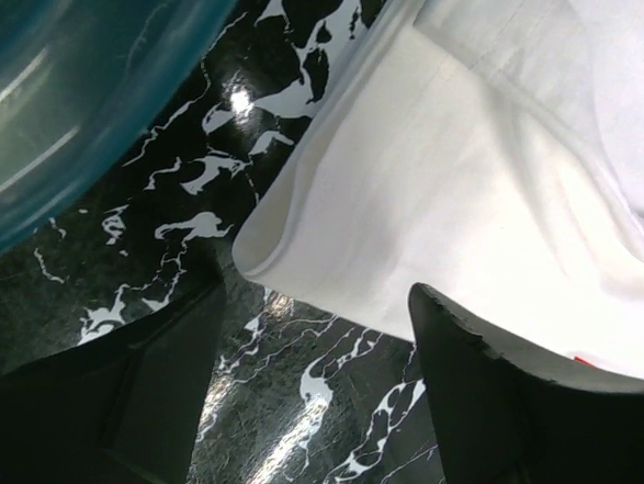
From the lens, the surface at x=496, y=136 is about 0.159 m away.
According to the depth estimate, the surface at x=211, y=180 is 0.131 m from the camera.
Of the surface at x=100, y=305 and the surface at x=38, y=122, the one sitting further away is the surface at x=100, y=305.
